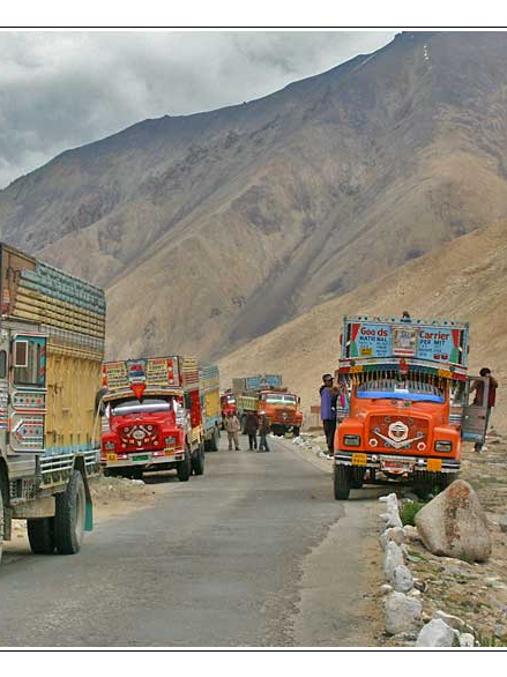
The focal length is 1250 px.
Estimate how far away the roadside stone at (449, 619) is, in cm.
1017.2
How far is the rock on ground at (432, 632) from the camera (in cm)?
912.5
